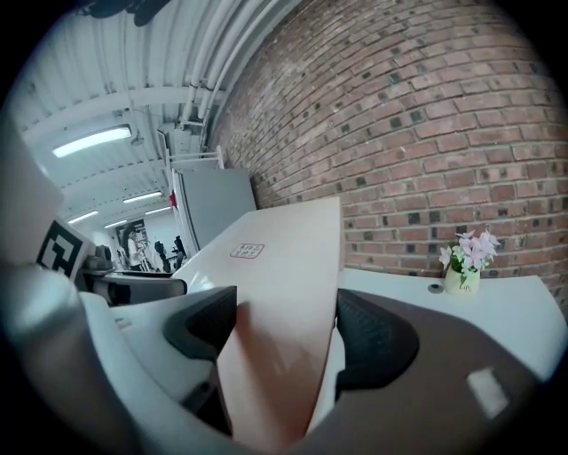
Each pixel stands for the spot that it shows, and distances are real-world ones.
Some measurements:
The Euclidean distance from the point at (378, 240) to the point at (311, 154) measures 51.5 centimetres.
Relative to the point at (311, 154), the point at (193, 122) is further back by 68.9 centimetres.
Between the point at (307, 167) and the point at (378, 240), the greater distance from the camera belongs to the point at (307, 167).
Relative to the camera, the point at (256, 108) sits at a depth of 84.4 centimetres.
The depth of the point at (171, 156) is 102.8 centimetres.
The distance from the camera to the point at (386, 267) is 48.7 centimetres.
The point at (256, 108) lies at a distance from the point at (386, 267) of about 132.9 centimetres.
